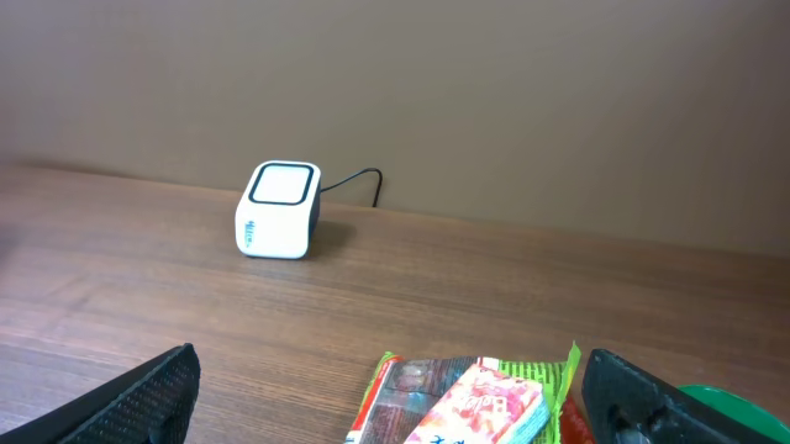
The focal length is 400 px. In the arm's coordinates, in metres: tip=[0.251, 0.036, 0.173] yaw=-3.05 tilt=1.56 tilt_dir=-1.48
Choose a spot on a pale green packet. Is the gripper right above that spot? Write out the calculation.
Pale green packet: pixel (396, 406)
Going straight down, the gripper lands: below the picture
Gap right in the picture ≈ 0.012 m
Gap up in the picture ≈ 0.118 m
Picture right, in the arm's axes = (cos(yaw), sin(yaw)) = (cos(-3.05), sin(-3.05)) = (-0.996, -0.091)
Picture up, in the arm's axes = (-sin(yaw), cos(yaw)) = (0.091, -0.996)
Move = gap right * picture right + gap up * picture up = 0.012 * (-0.996, -0.091) + 0.118 * (0.091, -0.996) = (-0.001, -0.119) m
New position = tip + move = (0.251, 0.036) + (-0.001, -0.119) = (0.250, -0.083) m
Distance to move = sqrt((-0.001)^2 + (-0.119)^2) = 0.119 m
Lined up (within 0.02 m)? 0.119 >= 0.02, so no
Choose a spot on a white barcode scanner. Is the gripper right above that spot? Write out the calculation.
White barcode scanner: pixel (278, 210)
Going straight down, the gripper lands: below the picture
Gap right in the picture ≈ -0.130 m
Gap up in the picture ≈ 0.365 m
Picture right, in the arm's axes = (cos(yaw), sin(yaw)) = (cos(-3.05), sin(-3.05)) = (-0.996, -0.091)
Picture up, in the arm's axes = (-sin(yaw), cos(yaw)) = (0.091, -0.996)
Move = gap right * picture right + gap up * picture up = -0.130 * (-0.996, -0.091) + 0.365 * (0.091, -0.996) = (0.163, -0.352) m
New position = tip + move = (0.251, 0.036) + (0.163, -0.352) = (0.414, -0.316) m
Distance to move = sqrt(0.163^2 + (-0.352)^2) = 0.388 m
Lined up (within 0.02 m)? 0.388 >= 0.02, so no
